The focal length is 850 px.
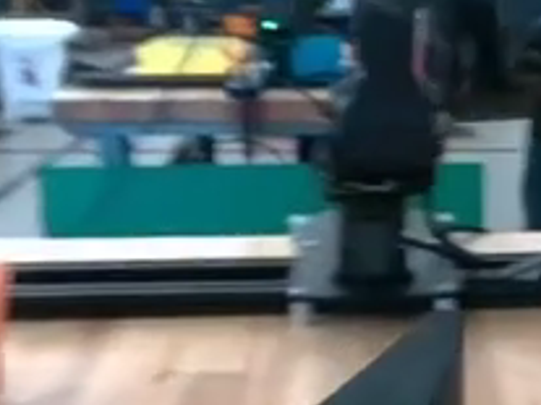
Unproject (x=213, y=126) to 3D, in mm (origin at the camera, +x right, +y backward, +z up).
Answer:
(-96, -1651, 141)

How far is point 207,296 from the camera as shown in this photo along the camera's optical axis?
66.7 cm

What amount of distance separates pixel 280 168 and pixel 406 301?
3.082ft

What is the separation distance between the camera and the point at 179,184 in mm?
1590

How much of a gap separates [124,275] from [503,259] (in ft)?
0.99

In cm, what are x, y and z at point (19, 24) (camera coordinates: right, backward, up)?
(-139.3, -542.1, 103.1)

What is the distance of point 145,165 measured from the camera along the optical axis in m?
1.63

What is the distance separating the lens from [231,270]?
27.81 inches

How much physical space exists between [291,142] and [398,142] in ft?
3.44

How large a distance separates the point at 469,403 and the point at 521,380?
0.04 m

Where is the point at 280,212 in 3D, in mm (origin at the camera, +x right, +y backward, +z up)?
(25, -1533, -19)

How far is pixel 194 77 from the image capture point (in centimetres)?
177.2

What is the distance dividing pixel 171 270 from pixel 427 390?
2.097 feet

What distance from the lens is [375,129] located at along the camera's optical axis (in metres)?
0.60

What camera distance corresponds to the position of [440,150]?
0.61m

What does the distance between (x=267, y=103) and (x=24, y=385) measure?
1098 millimetres

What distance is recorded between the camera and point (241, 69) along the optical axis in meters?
1.79

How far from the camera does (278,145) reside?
170.8 centimetres
